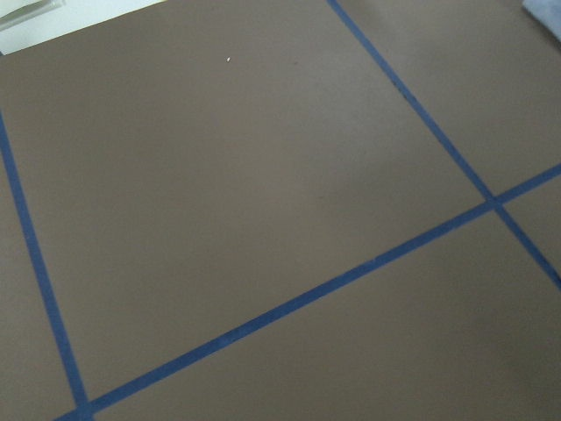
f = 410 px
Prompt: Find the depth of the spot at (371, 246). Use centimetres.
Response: 35.7 cm

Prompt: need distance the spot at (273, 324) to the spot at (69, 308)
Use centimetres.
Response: 17.6 cm

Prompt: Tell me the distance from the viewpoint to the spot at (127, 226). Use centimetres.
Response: 37.3 cm

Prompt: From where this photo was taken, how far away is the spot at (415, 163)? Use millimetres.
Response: 383 mm

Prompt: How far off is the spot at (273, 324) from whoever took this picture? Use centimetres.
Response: 33.9 cm

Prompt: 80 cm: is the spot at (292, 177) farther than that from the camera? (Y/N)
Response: N

